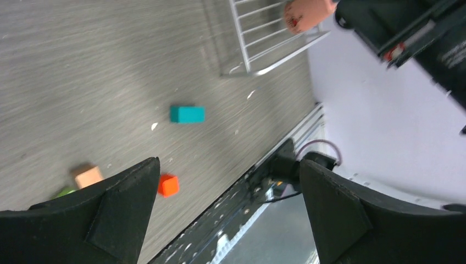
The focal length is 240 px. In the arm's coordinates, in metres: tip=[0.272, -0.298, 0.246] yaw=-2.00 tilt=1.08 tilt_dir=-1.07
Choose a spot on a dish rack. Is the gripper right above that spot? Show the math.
Dish rack: at (249, 13)
Spot straight below the gripper: (98, 137)
Offset right in the image ≈ 0.289 m
Offset up in the image ≈ 0.234 m
Image right, in the arm's axes = (cos(yaw), sin(yaw)) = (cos(-2.00), sin(-2.00)) = (-0.416, -0.909)
Image up, in the arm's axes = (-sin(yaw), cos(yaw)) = (0.909, -0.416)
Move = offset right · image right + offset up · image up = 0.289 · (-0.416, -0.909) + 0.234 · (0.909, -0.416) = (0.092, -0.360) m
Goal = tip + move = (0.272, -0.298) + (0.092, -0.360) = (0.364, -0.658) m
Length of the move = √(0.092² + (-0.360)²) = 0.372 m
Lined up (within 0.02 m)? 0.372 ≥ 0.02, so no
